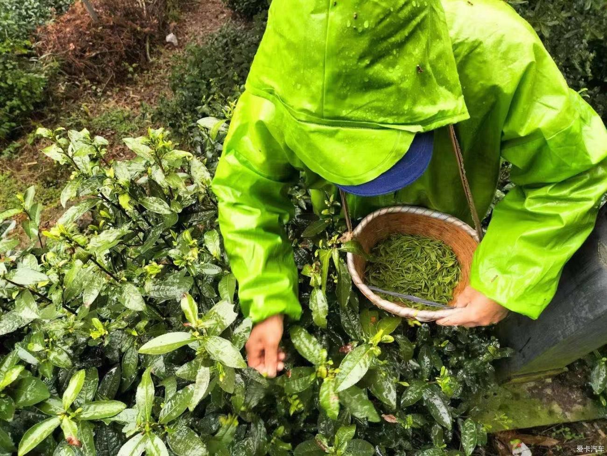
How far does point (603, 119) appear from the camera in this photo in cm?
292

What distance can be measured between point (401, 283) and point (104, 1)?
4623 mm

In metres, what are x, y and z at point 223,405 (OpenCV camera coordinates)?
(-0.30, 0.66, 1.51)

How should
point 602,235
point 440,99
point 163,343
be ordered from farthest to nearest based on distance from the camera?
point 602,235 → point 163,343 → point 440,99

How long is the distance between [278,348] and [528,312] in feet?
2.98

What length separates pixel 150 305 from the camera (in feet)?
5.11

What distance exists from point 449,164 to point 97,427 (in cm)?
163

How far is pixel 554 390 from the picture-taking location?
86.6 inches

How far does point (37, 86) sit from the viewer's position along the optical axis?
3.96 metres

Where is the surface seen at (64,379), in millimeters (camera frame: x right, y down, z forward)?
(-887, 560, 1493)

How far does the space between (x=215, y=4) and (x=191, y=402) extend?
4.87m

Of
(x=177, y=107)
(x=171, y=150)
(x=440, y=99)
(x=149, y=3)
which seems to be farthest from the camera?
(x=149, y=3)

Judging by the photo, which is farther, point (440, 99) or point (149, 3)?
point (149, 3)

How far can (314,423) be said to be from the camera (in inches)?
66.5

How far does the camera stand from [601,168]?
125cm

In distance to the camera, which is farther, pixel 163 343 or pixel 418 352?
pixel 418 352

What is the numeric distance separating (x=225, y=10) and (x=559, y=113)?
4.45m

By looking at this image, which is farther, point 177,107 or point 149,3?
point 149,3

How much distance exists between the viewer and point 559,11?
8.54ft

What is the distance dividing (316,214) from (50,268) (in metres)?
1.08

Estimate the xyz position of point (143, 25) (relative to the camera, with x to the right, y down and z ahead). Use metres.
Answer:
(-1.77, -2.23, 4.45)

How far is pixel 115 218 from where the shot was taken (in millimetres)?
1761

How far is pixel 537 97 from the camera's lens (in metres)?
1.18
